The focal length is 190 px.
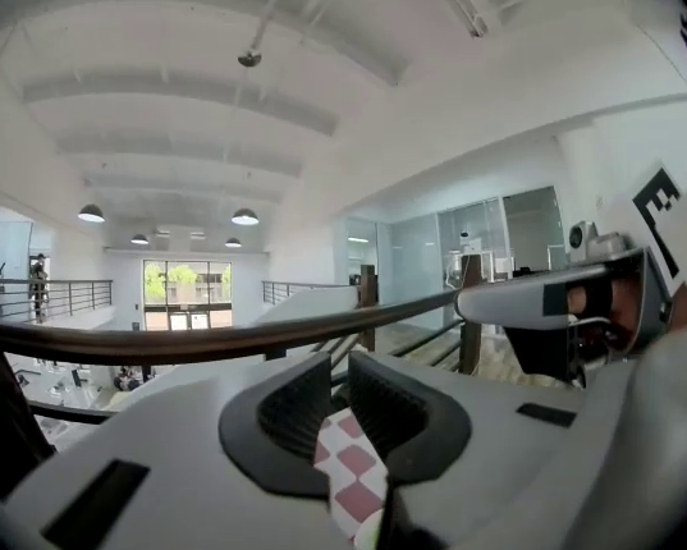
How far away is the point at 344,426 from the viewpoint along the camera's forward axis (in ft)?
1.51

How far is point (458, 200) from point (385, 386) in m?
3.70

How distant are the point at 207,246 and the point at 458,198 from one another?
22.028 ft

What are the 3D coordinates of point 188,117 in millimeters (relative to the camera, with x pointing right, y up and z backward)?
(-2427, 2437, -1928)

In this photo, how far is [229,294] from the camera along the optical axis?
18.331 ft

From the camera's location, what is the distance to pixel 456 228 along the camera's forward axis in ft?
11.11

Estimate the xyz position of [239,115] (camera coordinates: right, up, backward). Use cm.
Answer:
(-161.3, 246.4, -220.7)

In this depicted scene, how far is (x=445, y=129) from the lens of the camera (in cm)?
145.6

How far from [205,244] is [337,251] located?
4.61 m

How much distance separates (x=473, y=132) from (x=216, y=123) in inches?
141.23

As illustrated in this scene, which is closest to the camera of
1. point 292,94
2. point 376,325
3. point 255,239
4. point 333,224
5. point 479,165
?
point 376,325

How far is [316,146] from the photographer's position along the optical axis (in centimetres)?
324.6

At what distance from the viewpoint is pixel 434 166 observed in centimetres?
167.0

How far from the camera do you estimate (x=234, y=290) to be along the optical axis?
5.63m

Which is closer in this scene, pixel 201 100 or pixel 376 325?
pixel 376 325

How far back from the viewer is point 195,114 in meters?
1.93

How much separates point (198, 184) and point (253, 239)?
2.50m

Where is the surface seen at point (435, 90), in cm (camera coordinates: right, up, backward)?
(99.5, 192.0, -140.7)

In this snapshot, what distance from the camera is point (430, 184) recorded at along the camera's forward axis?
2224mm

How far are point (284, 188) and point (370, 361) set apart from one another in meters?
5.34

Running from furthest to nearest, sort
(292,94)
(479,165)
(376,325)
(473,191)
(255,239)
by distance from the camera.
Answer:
(255,239)
(473,191)
(292,94)
(479,165)
(376,325)

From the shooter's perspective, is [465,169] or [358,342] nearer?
[465,169]
